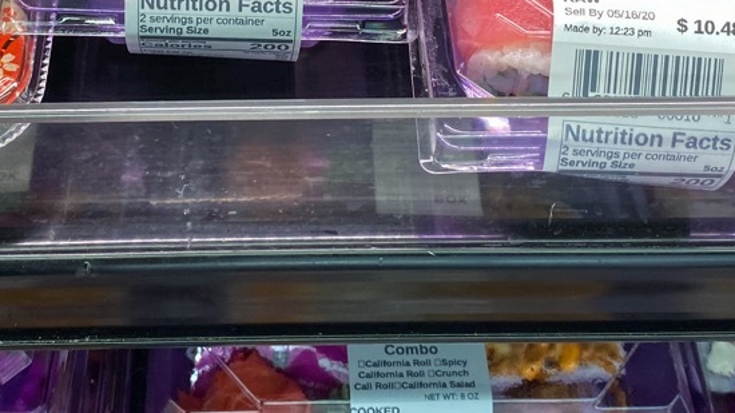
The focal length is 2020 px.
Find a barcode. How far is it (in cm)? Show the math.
Position in the image: (644, 75)
Endpoints: (575, 72), (723, 76)
Span in pixels = sqrt((723 - 575)**2 + (76 - 72)**2) = 148 px
True span ~ 4.3 cm
Depth = focal length * true span / span in pixels = 2020 * 4.3 / 148 = 58.7 cm
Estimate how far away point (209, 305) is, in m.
0.563
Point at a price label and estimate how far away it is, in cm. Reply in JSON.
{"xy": [644, 27], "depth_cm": 57.8}
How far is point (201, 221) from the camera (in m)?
0.557
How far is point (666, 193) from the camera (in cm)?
57.1
